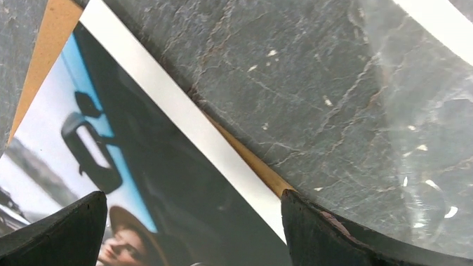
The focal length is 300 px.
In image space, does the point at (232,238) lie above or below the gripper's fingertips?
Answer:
In the 2D image, the point at (232,238) is below the gripper's fingertips.
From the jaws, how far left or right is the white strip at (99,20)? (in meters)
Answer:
0.045 m left.
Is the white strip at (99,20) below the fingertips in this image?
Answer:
No.
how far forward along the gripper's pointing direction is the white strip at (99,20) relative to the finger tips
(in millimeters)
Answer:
66 mm more.
